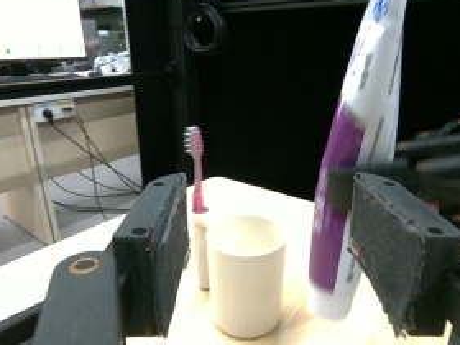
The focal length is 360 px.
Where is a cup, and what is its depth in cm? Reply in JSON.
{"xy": [247, 273], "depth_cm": 30.2}
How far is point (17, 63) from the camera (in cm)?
159.8
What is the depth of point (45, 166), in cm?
150.3
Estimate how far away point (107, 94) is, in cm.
163.2
